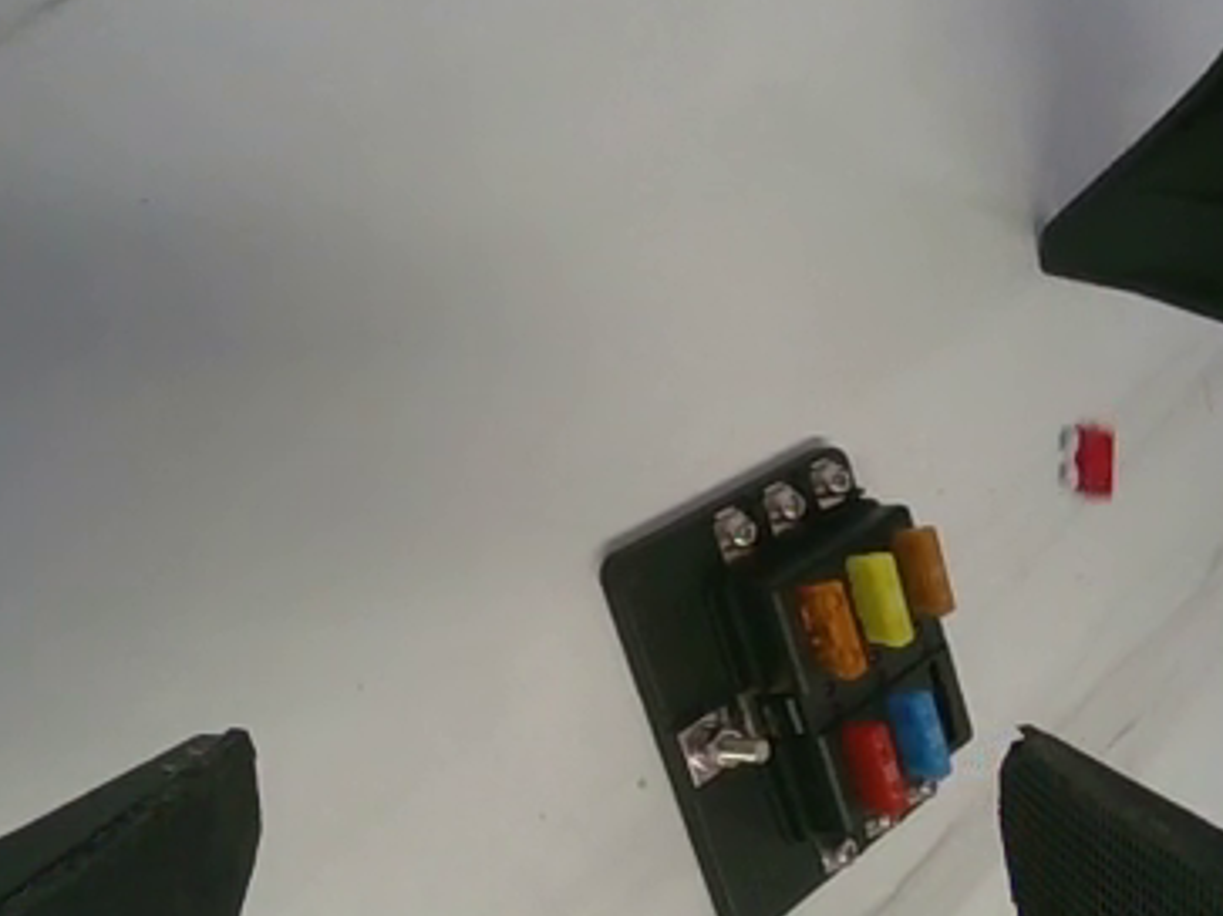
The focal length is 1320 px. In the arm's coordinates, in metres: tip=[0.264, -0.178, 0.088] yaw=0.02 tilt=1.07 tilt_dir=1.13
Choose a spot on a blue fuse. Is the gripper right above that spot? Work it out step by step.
Blue fuse: at (914, 718)
Where the gripper would land: (279, 713)
Offset right in the image ≈ 0.120 m
Offset up in the image ≈ -0.004 m
Image right, in the arm's axes = (cos(yaw), sin(yaw)) = (cos(0.02), sin(0.02)) = (1.000, 0.020)
Image up, in the arm's axes = (-sin(yaw), cos(yaw)) = (-0.020, 1.000)
Move = offset right × image right + offset up × image up = 0.120 × (1.000, 0.020) + (-0.004) × (-0.020, 1.000) = (0.120, -0.002) m
Goal = tip + move = (0.264, -0.178) + (0.120, -0.002) = (0.384, -0.180) m
Length of the move = √(0.120² + (-0.002)²) = 0.120 m
Lined up (within 0.02 m)? 0.120 ≥ 0.02, so no
